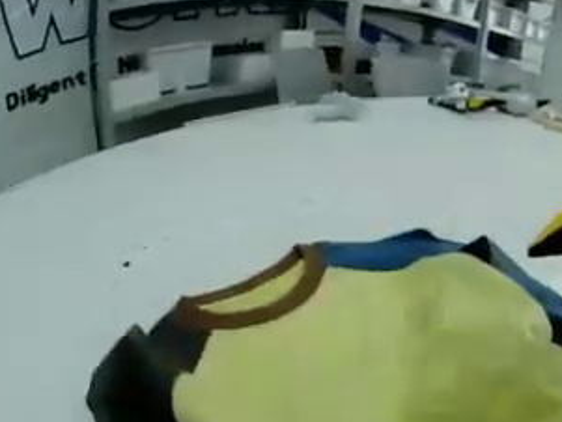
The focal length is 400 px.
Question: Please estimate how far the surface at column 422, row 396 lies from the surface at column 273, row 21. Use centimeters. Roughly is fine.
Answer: 295

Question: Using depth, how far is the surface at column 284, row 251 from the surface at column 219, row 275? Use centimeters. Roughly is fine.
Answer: 7

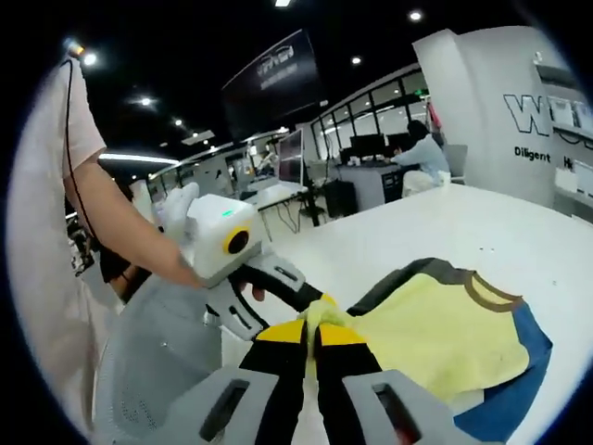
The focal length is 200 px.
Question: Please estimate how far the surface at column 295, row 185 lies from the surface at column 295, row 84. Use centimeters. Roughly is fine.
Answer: 41

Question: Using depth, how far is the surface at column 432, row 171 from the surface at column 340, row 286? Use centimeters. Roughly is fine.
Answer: 194

